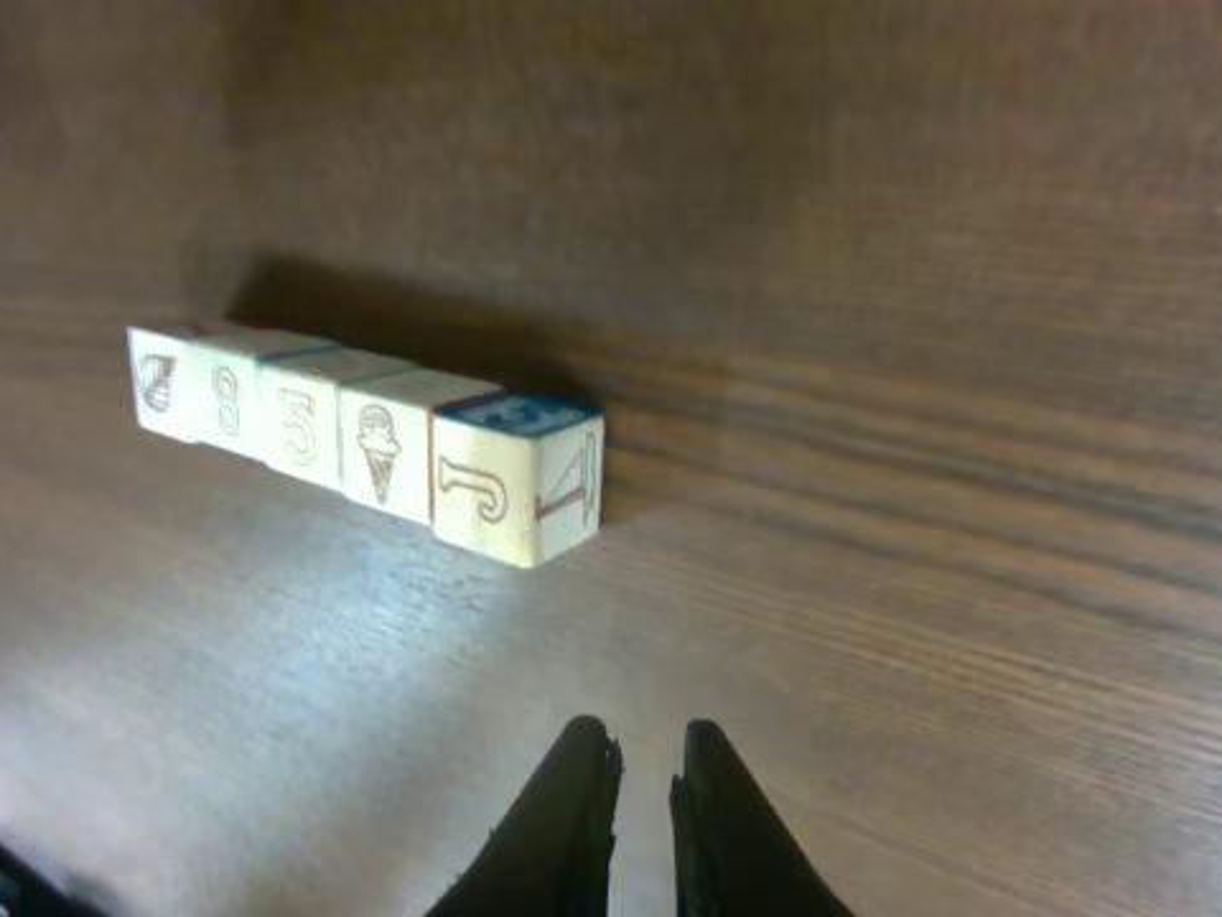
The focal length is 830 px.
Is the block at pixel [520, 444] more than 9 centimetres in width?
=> No.
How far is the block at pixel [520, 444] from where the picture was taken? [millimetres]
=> Approx. 174 millimetres.
